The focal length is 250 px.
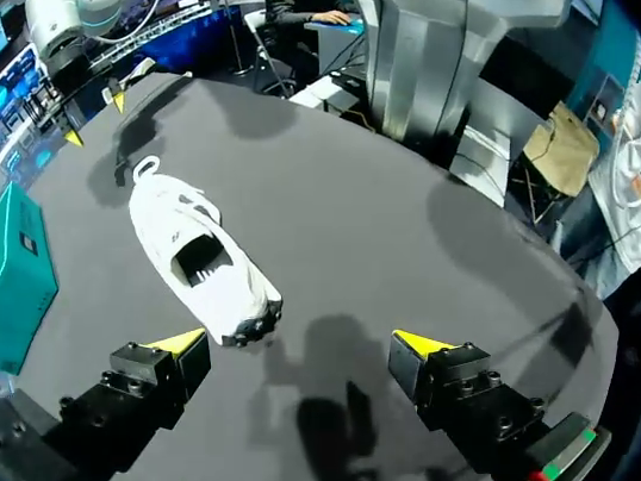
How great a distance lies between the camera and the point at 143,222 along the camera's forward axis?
0.793 feet

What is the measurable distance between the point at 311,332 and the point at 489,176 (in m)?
0.770

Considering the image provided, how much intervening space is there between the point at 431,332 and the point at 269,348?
190mm

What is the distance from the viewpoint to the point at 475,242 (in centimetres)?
32.2

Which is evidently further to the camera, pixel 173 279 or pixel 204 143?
pixel 204 143

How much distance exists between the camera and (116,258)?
30.4 centimetres

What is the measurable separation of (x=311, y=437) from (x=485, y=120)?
3.941 feet

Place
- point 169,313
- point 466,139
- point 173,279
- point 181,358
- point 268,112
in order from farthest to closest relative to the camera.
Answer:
point 466,139, point 268,112, point 169,313, point 173,279, point 181,358

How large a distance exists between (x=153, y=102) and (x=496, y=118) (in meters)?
1.256

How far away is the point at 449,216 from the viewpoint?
0.342m

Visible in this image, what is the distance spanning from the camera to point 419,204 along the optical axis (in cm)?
35.1

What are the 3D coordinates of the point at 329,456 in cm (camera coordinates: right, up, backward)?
(1.3, -23.4, -19.9)

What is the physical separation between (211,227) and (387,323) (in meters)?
0.217

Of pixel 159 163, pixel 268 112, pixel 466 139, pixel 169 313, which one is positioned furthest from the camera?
pixel 466 139

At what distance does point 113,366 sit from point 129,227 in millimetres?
383

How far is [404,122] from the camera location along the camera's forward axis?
0.659m

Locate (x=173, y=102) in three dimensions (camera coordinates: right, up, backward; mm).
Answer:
(-382, 366, -509)

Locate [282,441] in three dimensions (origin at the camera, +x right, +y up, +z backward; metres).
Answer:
(-0.038, -0.217, -0.207)

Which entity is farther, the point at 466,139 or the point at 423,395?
the point at 466,139

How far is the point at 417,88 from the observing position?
1.804 ft

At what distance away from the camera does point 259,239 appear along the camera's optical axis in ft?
1.057

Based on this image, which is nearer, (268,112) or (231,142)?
(231,142)

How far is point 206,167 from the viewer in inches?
15.23
